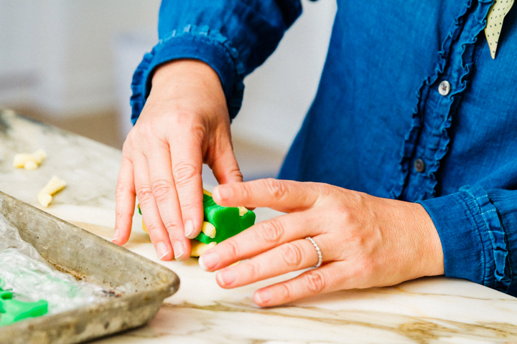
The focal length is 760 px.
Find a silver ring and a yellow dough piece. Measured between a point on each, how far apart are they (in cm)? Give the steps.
Silver ring: at (317, 251), depth ≈ 50.2 cm
Yellow dough piece: at (29, 160), depth ≈ 66.5 cm
Difference in the image plane ≈ 24.7 cm
Depth difference = 66.5 - 50.2 = 16.3 cm
Distance = sqrt(difference in the image plane^2 + depth difference^2) = sqrt(24.7^2 + 16.3^2) = 29.6 cm
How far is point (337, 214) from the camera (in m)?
0.509
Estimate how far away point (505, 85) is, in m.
0.592
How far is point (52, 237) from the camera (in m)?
0.496
